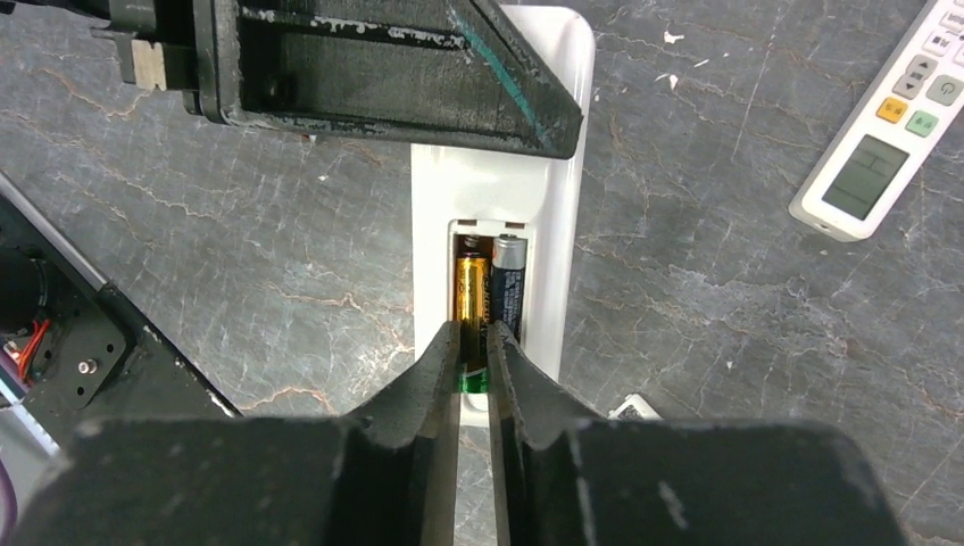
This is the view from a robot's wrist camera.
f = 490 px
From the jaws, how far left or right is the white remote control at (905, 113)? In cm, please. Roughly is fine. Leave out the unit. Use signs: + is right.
20
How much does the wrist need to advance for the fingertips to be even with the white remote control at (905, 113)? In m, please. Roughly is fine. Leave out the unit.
0.12
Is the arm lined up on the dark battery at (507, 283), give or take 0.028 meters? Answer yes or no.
yes
